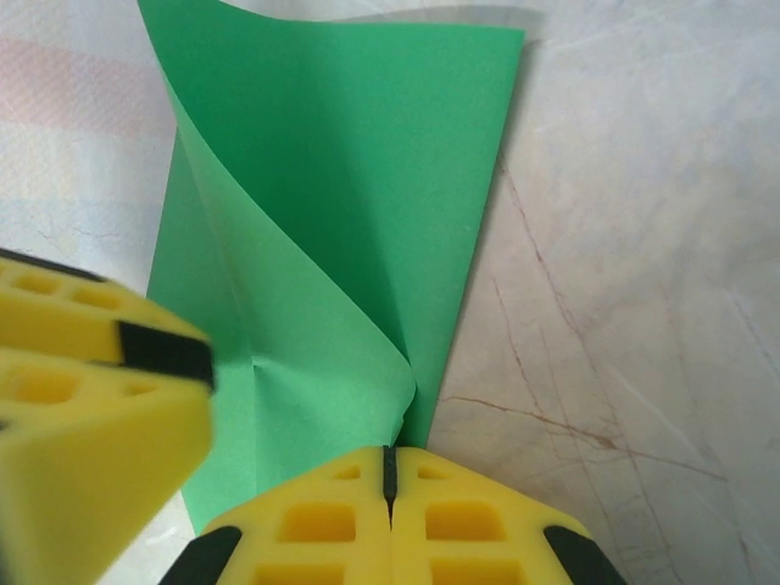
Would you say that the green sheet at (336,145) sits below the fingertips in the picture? No
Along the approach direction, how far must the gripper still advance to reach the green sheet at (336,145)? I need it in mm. Approx. 26 millimetres
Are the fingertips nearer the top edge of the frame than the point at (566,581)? Yes
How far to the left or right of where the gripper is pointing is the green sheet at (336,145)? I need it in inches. Left 0.4 inches
